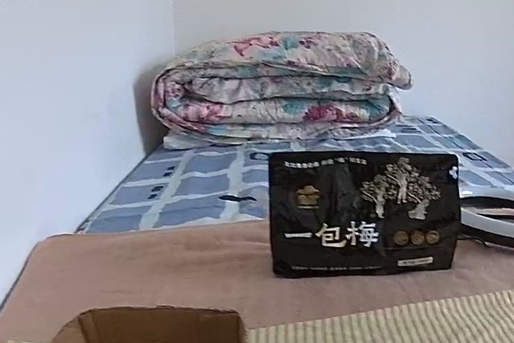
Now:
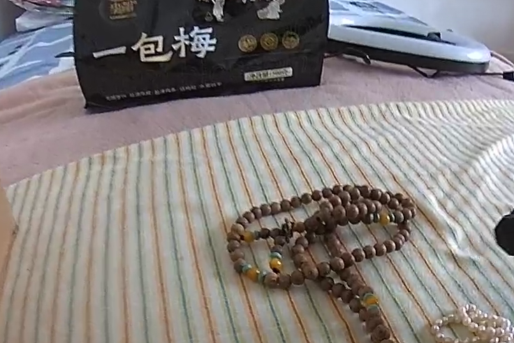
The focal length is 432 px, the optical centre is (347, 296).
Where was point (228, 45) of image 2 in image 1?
[386, 238]
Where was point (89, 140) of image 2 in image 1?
[287, 305]
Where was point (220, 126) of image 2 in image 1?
[387, 310]
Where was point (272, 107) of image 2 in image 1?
[420, 293]
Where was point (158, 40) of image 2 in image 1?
[335, 230]
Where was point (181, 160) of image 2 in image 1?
[365, 337]
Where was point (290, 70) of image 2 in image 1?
[431, 258]
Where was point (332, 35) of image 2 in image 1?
[461, 223]
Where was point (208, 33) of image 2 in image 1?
[372, 227]
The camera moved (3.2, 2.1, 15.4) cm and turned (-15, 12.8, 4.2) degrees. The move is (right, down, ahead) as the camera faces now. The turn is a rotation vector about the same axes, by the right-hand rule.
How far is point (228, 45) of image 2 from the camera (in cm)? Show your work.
Same point in image 1: (386, 238)
Lens distortion: too large to triangulate
Depth ≈ 32.7 cm
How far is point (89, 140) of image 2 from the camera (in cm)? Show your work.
Same point in image 1: (287, 305)
Lens distortion: too large to triangulate
Depth ≈ 28.1 cm
